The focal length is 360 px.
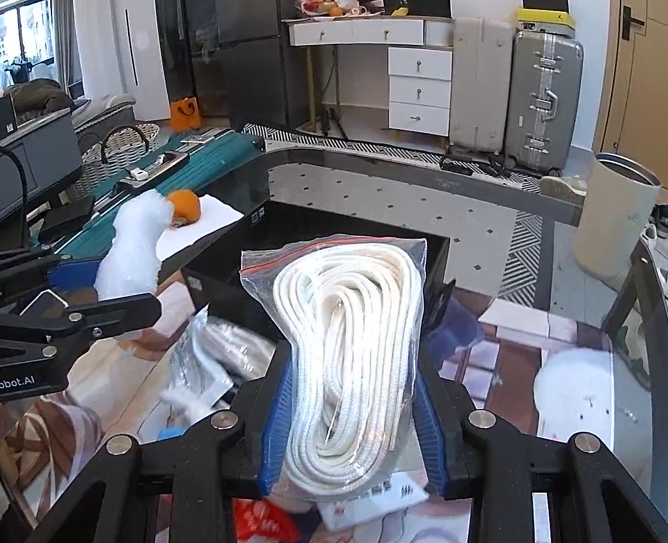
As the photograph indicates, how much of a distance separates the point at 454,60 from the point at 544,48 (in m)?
0.457

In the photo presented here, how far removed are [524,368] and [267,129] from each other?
230.6 centimetres

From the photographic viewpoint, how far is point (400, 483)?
0.182 m

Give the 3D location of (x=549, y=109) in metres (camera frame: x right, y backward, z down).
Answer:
(0.995, -1.326, -0.755)

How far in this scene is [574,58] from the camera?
111.8cm

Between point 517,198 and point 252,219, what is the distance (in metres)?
0.390

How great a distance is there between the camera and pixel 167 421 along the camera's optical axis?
23.0 centimetres

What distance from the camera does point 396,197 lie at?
49.0cm

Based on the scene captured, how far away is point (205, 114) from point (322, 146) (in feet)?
4.174

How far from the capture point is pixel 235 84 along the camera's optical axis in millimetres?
2154

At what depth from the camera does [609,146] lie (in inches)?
63.13

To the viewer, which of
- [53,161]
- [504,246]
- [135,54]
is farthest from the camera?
[135,54]

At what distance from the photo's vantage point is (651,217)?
41.58 inches

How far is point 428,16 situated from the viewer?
143.1 cm

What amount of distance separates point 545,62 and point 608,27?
2.278 feet

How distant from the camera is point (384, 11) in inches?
63.39

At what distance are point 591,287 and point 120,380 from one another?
0.471 metres

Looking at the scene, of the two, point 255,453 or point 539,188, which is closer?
point 255,453

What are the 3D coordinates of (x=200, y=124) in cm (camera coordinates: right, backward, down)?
(-105.3, -249.9, -113.1)

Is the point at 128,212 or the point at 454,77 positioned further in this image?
the point at 454,77

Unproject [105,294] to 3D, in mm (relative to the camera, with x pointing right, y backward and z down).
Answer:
(-130, -174, 13)

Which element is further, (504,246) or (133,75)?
(133,75)

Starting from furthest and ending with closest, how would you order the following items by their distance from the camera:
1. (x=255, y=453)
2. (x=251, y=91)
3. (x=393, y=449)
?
(x=251, y=91), (x=393, y=449), (x=255, y=453)
